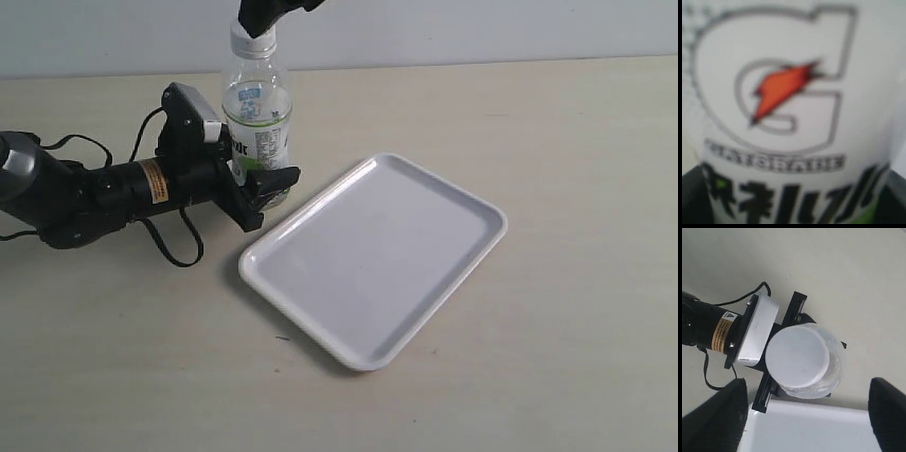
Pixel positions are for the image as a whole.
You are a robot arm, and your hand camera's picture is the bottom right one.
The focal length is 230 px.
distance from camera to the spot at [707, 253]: 46.0 cm.
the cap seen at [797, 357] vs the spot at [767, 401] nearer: The cap seen at [797, 357].
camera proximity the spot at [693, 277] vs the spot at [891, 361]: The spot at [891, 361].
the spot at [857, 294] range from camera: 39.1 cm.
